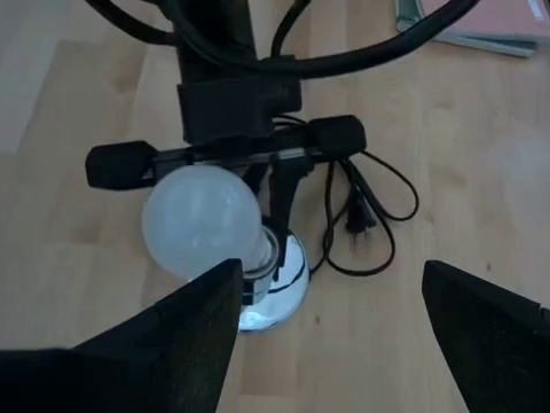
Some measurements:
**What's the camera depth reading for the spot at 68,60 in centimeters? Answer in a sentence.**
In this image, the depth of the spot at 68,60 is roughly 38.1 centimetres.

**is the spot at 342,313 nearer to camera compared to the spot at 142,54**
Yes.

**Does the camera see the spot at 86,37 from a shorter distance than the spot at 232,311?**
No.

**Please tell me the depth of the spot at 218,317 as seen from the camera. Give it in centimeters. Answer in a sentence.**
In this image, the depth of the spot at 218,317 is roughly 8.5 centimetres.

**please estimate depth for the spot at 496,318
Give it in centimeters. Answer in a sentence.**
The distance between the camera and the spot at 496,318 comes out to 7.0 centimetres.

